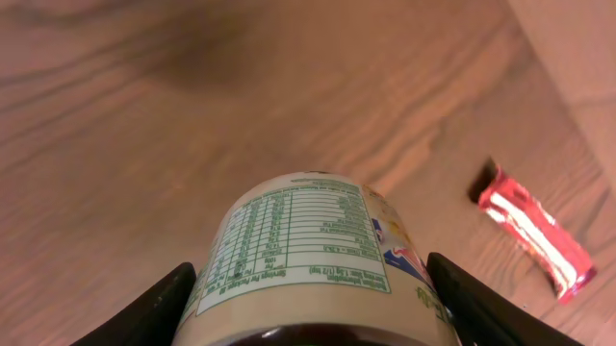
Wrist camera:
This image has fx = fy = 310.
- Could you estimate how far pixel (218, 195) is from the camera, in millimeters? Answer in JSON.
- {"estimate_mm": 257}
- Could you estimate how far pixel (278, 104) is from the camera, in millimeters? Answer in JSON.
- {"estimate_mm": 272}
- Could you estimate how far pixel (526, 276) is from the camera, in millimeters? Answer in JSON.
- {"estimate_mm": 338}
- Could you estimate how far pixel (210, 41) is from the camera, in millimeters? Answer in JSON.
- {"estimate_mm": 258}
- Could you estimate how far pixel (179, 201) is from the camera, in millimeters? Answer in JSON.
- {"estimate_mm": 249}
- Could you estimate how far pixel (165, 241) is from the camera, in millimeters? Answer in JSON.
- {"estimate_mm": 246}
- Estimate, in the real 3D scene, the distance from pixel (526, 276) to pixel (278, 104). Answer in millimeters. Answer in JSON.
- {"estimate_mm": 324}
